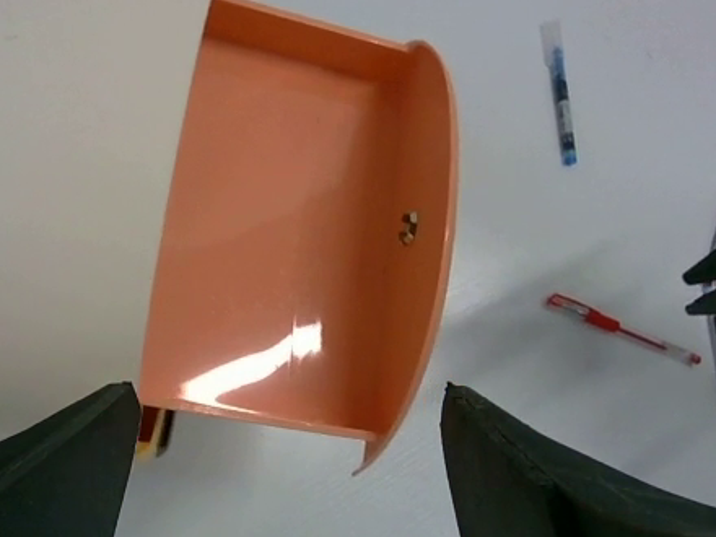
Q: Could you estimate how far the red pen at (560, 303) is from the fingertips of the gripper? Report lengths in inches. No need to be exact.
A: Looks like 17 in.
